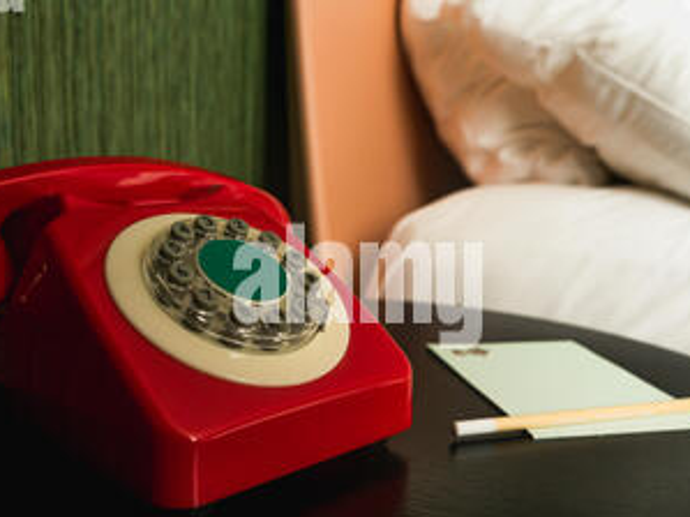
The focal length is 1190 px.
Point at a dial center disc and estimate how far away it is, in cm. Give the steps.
Pixel: (243, 268)
Edges: (199, 250), (285, 289)
Size in pixels = √((285 − 199)² + (289 − 250)²) = 94 px
Real size ≈ 4.2 cm
Distance from the camera = focal length × real size / size in pixels = 1190 × 4.2 / 94 = 53.2 cm
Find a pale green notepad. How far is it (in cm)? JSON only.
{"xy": [559, 386], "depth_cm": 61.0}
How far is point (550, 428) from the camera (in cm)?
55.6
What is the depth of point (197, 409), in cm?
46.6
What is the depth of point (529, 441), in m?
0.547
